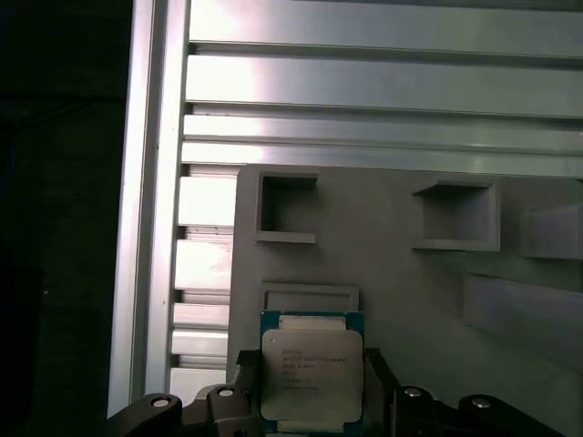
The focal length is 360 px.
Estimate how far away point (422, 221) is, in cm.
22.1
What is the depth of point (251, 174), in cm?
22.3
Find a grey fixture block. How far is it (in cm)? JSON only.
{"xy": [551, 232], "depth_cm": 19.8}
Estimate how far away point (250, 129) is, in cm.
23.3
